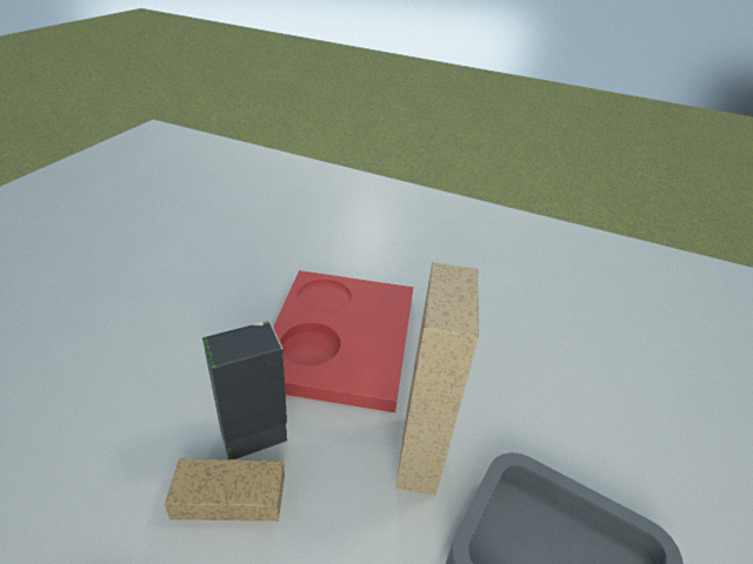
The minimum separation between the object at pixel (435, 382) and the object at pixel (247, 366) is 7.9 cm.
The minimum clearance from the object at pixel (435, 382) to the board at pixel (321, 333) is 0.9 cm.
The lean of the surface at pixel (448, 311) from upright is 90 deg.
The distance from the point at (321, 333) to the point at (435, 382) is 18.9 cm.
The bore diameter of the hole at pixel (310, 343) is 4.9 cm.
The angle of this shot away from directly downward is 52 deg.
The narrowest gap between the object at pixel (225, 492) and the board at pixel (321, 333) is 6.6 cm.
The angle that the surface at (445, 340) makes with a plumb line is 0 deg.
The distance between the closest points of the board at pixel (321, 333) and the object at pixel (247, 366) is 1.7 cm.
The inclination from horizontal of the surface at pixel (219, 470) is 0 deg.
